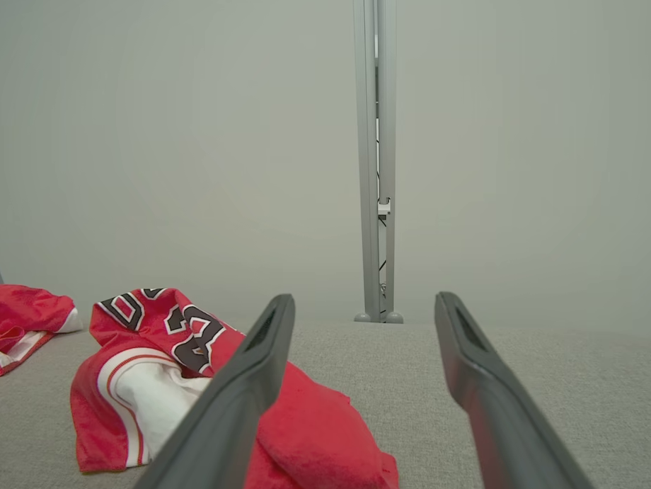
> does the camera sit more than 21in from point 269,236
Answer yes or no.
Yes.
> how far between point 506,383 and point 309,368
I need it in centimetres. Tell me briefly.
Straight-line distance, point 506,383 to point 309,368: 33cm.
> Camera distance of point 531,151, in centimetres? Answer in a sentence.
In camera coordinates, point 531,151 has a depth of 61cm.
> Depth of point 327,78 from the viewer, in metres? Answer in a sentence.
Looking through the camera, point 327,78 is about 0.65m away.
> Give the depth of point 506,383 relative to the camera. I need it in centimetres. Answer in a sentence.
The range from the camera to point 506,383 is 7cm.
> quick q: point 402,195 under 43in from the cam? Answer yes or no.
Yes.
